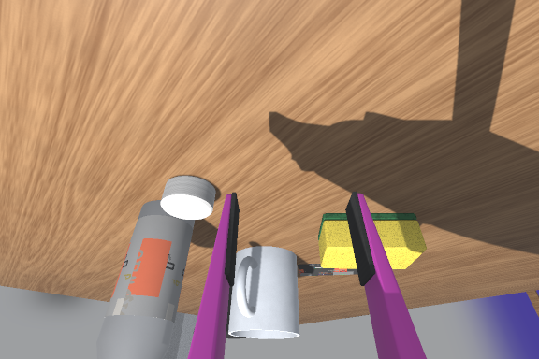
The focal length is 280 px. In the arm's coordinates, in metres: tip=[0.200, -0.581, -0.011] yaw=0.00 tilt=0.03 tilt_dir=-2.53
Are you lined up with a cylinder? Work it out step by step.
Cylinder: pixel (188, 197)
Where the gripper would land: (289, 105)
Gap right in the picture ≈ -0.074 m
Gap up in the picture ≈ -0.075 m
Picture right, in the arm's axes = (cos(yaw), sin(yaw)) = (cos(0.00), sin(0.00)) = (1.000, 0.000)
Picture up, in the arm's axes = (-sin(yaw), cos(yaw)) = (0.000, 1.000)
Move = gap right × picture right + gap up × picture up = -0.074 × (1.000, 0.000) + (-0.075) × (0.000, 1.000) = (-0.074, -0.075) m
Goal = tip + move = (0.200, -0.581) + (-0.074, -0.075) = (0.126, -0.656) m
Distance to move = √((-0.074)² + (-0.075)²) = 0.105 m
Lined up (within 0.02 m)? 0.105 ≥ 0.02, so no
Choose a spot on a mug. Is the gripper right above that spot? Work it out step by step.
Mug: pixel (265, 294)
Where the gripper would land: (289, 105)
Gap right in the picture ≈ -0.017 m
Gap up in the picture ≈ -0.224 m
Picture right, in the arm's axes = (cos(yaw), sin(yaw)) = (cos(0.00), sin(0.00)) = (1.000, 0.000)
Picture up, in the arm's axes = (-sin(yaw), cos(yaw)) = (0.000, 1.000)
Move = gap right × picture right + gap up × picture up = -0.017 × (1.000, 0.000) + (-0.224) × (0.000, 1.000) = (-0.017, -0.224) m
Goal = tip + move = (0.200, -0.581) + (-0.017, -0.224) = (0.183, -0.805) m
Distance to move = √((-0.017)² + (-0.224)²) = 0.225 m
Lined up (within 0.02 m)? 0.225 ≥ 0.02, so no
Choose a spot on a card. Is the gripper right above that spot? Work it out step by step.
Card: pixel (319, 271)
Where the gripper would land: (289, 105)
Gap right in the picture ≈ 0.059 m
Gap up in the picture ≈ -0.319 m
Picture right, in the arm's axes = (cos(yaw), sin(yaw)) = (cos(0.00), sin(0.00)) = (1.000, 0.000)
Picture up, in the arm's axes = (-sin(yaw), cos(yaw)) = (0.000, 1.000)
Move = gap right × picture right + gap up × picture up = 0.059 × (1.000, 0.000) + (-0.319) × (0.000, 1.000) = (0.059, -0.319) m
Goal = tip + move = (0.200, -0.581) + (0.059, -0.319) = (0.259, -0.900) m
Distance to move = √(0.059² + (-0.319)²) = 0.324 m
Lined up (within 0.02 m)? 0.324 ≥ 0.02, so no
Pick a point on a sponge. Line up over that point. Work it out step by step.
Sponge: pixel (390, 230)
Where the gripper would land: (289, 105)
Gap right in the picture ≈ 0.098 m
Gap up in the picture ≈ -0.133 m
Picture right, in the arm's axes = (cos(yaw), sin(yaw)) = (cos(0.00), sin(0.00)) = (1.000, 0.000)
Picture up, in the arm's axes = (-sin(yaw), cos(yaw)) = (0.000, 1.000)
Move = gap right × picture right + gap up × picture up = 0.098 × (1.000, 0.000) + (-0.133) × (0.000, 1.000) = (0.098, -0.133) m
Goal = tip + move = (0.200, -0.581) + (0.098, -0.133) = (0.298, -0.714) m
Distance to move = √(0.098² + (-0.133)²) = 0.165 m
Already lined up (within 0.02 m)? 0.165 ≥ 0.02, so no
